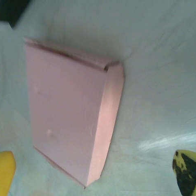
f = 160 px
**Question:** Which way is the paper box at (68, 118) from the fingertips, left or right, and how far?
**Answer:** Left by 3.2 cm

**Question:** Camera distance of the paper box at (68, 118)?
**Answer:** About 21.5 cm

